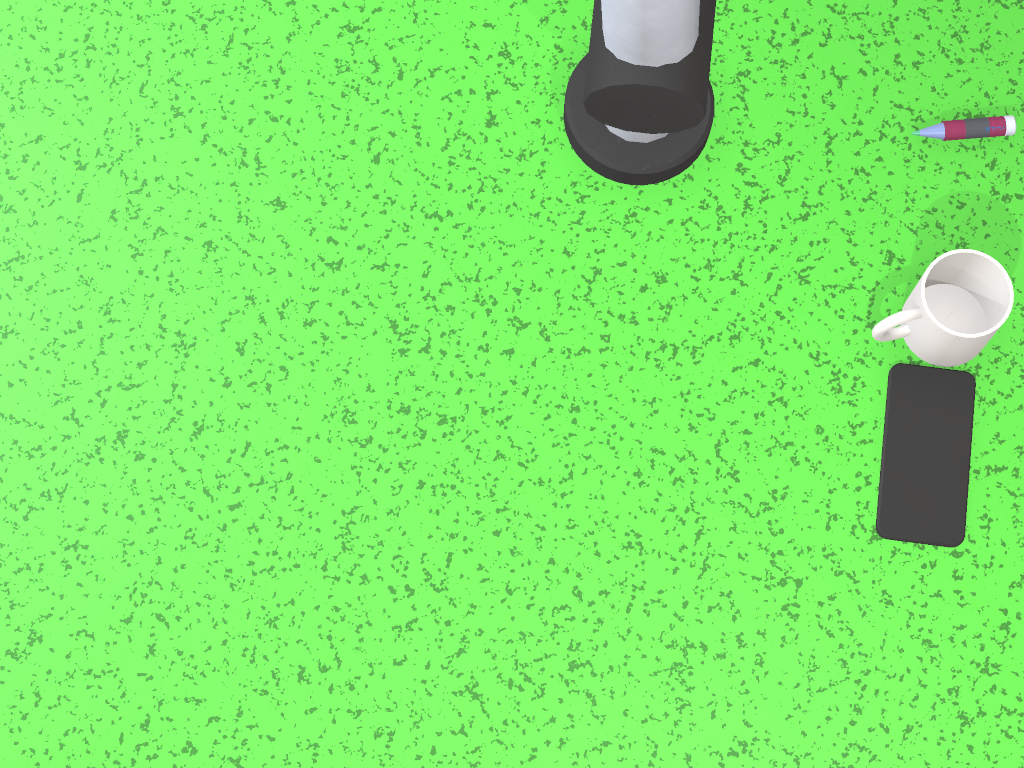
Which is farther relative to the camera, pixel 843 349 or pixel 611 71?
pixel 843 349

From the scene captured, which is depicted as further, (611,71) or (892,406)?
(892,406)

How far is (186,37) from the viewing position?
186.6 centimetres

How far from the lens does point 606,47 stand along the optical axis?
66.10 inches

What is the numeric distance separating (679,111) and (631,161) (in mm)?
117

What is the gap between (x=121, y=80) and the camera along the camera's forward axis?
6.082ft

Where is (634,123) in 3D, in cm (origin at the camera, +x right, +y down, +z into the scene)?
(10.0, -21.4, 173.0)

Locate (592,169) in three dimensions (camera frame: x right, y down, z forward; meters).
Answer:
(0.070, -0.186, 1.834)

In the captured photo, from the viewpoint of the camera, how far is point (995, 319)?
1769 mm

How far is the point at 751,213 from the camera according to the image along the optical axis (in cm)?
183.1

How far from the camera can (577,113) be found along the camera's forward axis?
1.82 metres

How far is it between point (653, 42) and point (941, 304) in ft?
1.24

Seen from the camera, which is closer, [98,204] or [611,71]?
[611,71]

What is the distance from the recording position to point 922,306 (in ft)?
5.66

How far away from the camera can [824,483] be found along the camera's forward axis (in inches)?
69.60

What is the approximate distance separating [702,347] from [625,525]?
0.555 feet

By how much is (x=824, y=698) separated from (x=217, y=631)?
0.50m
